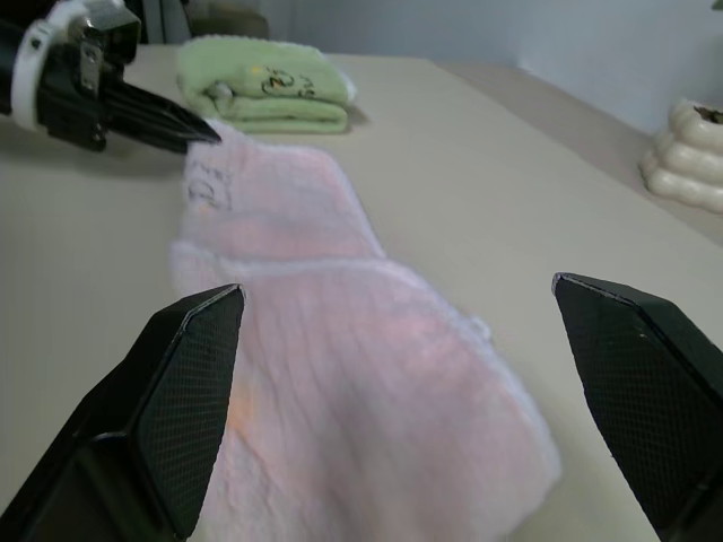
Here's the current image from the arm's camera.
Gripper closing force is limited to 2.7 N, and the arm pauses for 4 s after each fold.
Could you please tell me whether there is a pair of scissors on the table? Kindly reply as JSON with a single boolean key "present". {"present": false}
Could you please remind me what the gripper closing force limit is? 2.7 N
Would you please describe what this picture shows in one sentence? Black robot grippers are working with a pink cloth on a pale table, with a folded green cloth and a cream-coloured ridged pot further back.
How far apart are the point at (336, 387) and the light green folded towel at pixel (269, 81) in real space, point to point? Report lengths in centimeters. 31.5
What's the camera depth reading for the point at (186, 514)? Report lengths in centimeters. 6.8
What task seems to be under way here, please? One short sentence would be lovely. The robot seems to be folding a towel.
